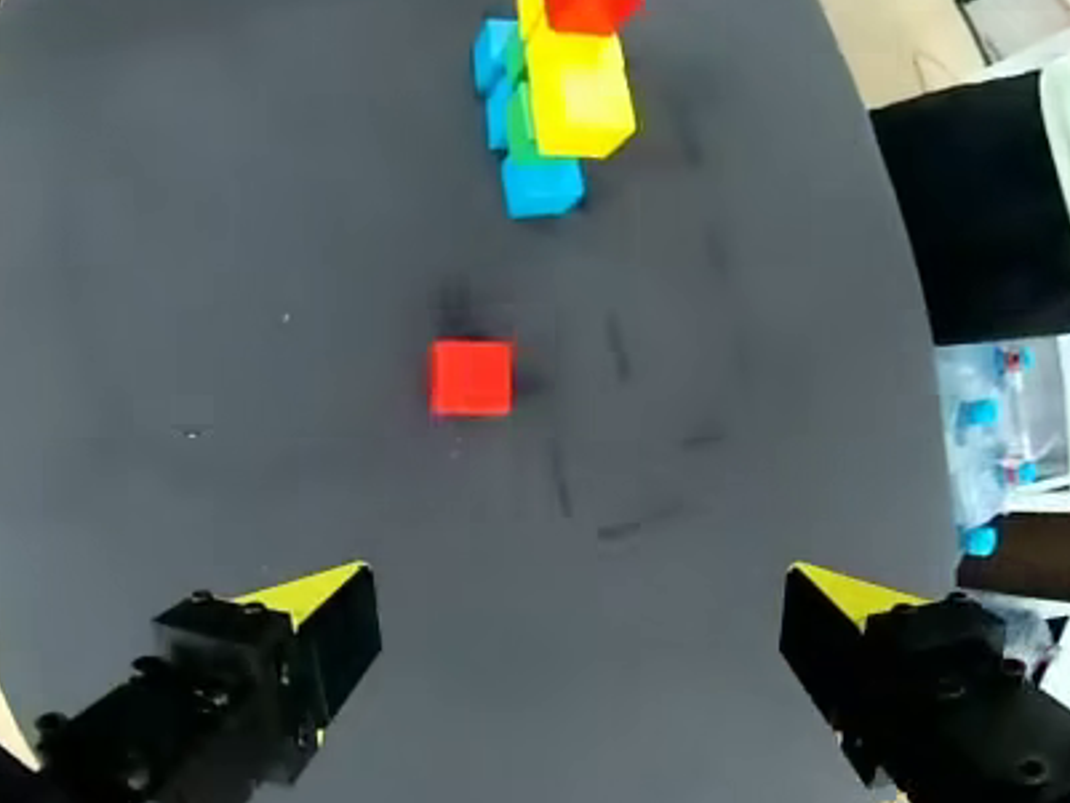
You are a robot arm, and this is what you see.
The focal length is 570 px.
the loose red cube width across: 3 centimetres
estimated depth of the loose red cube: 23 centimetres
